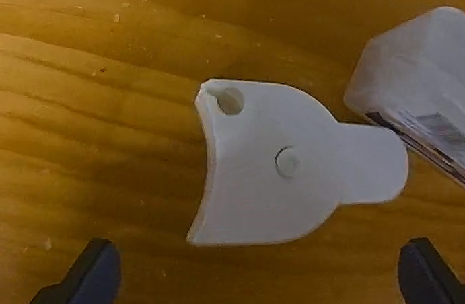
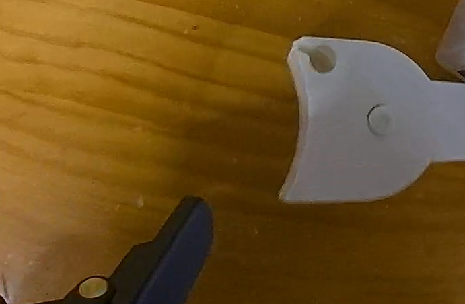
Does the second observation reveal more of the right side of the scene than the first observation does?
No.
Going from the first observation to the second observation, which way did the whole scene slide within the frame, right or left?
Right.
